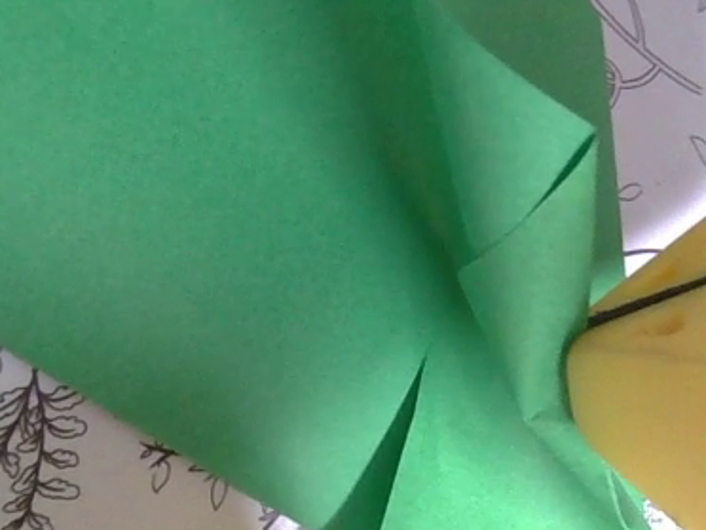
Check: the green paper at 160,156 nearer than 20 cm to camera? (Y/N)

Y

I want to know how far pixel 207,37 is from the camera. Use centimetres. Round it. Number only.

9

depth of pixel 52,187
Use centimetres. Round it. Number only.

8

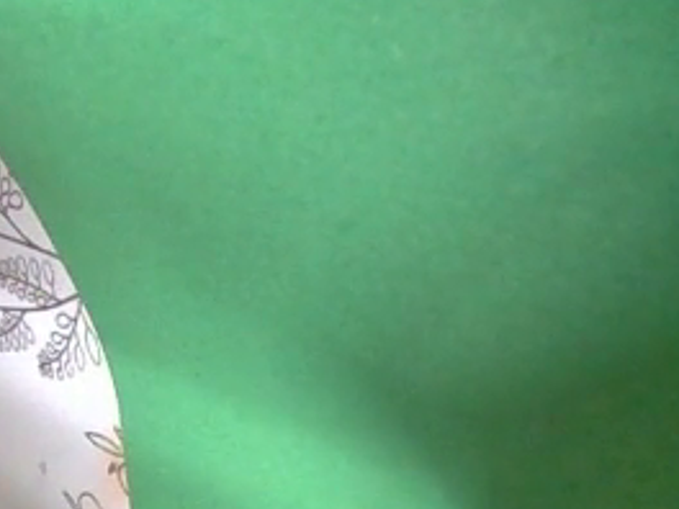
Check: the paper at 541,188 nearer than 4 cm to camera? (Y/N)

N

I want to know how far pixel 466,260 is from the camera. Use centimetres. Round it. Number only.

8

depth of pixel 633,70
Use centimetres. Round it. Number only.

7

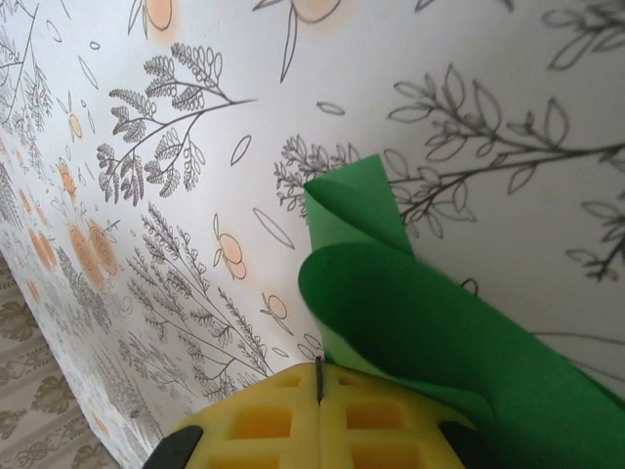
Check: pixel 344,374 nearer than 20 cm to camera? (Y/N)

Y

I want to know how far pixel 89,168 is from the camera. Use centimetres. Round it. Number only.

16

depth of the paper at 410,313
Use centimetres. Round it. Number only.

7

